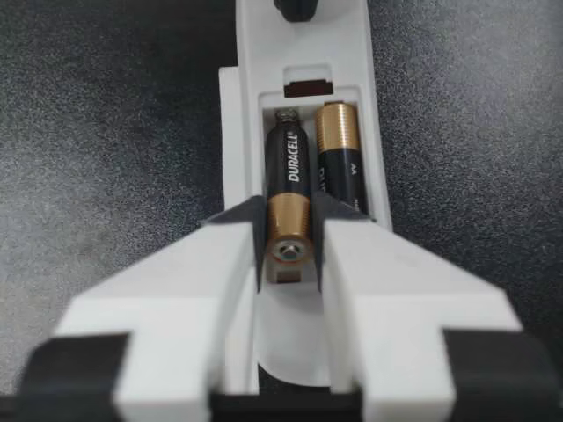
estimated depth of the surface at (87, 177) (inches): 8.0
distance camera to the surface at (182, 88) (inches): 8.4
depth reading for the surface at (226, 106) (inches): 8.1
estimated depth of the surface at (68, 77) (inches): 8.5
distance between the surface at (31, 285) and the surface at (226, 106) (inches): 3.7
the surface at (17, 92) depth (inches): 8.4
